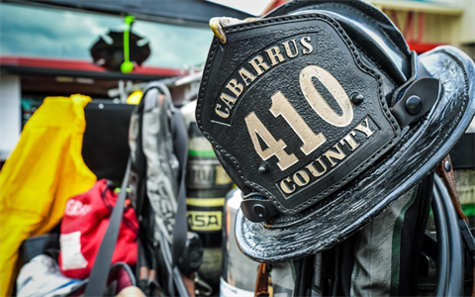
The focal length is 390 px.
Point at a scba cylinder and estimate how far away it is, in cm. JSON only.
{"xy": [206, 198], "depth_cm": 82.8}
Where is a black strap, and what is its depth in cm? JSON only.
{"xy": [181, 187], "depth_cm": 76.9}
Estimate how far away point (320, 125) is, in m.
0.399
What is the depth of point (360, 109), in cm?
39.5
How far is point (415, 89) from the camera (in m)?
0.393
